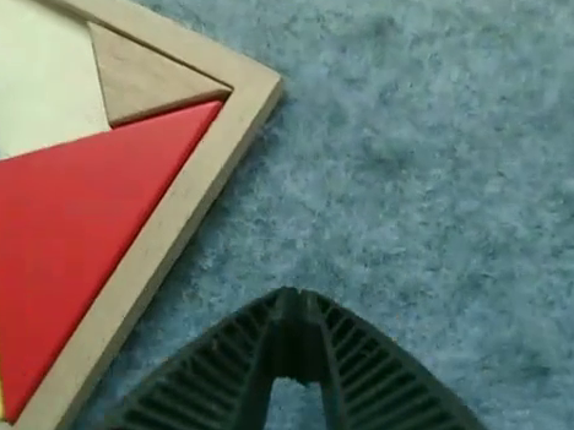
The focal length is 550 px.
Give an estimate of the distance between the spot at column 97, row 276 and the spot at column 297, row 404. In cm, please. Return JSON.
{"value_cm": 5.9}
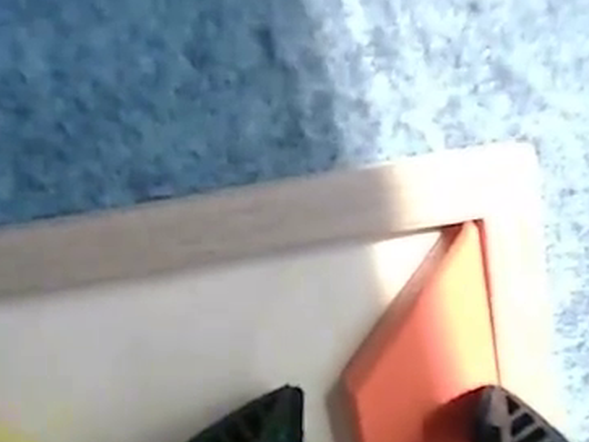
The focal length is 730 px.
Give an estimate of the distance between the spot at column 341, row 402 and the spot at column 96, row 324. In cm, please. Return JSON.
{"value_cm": 4.3}
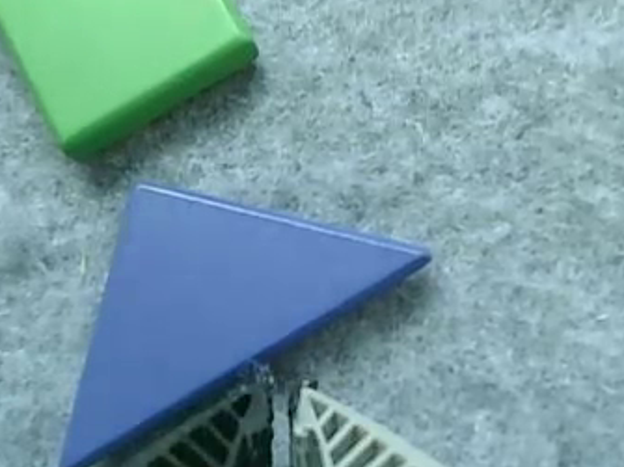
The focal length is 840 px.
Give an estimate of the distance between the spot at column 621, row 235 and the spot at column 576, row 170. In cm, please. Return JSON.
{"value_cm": 1.2}
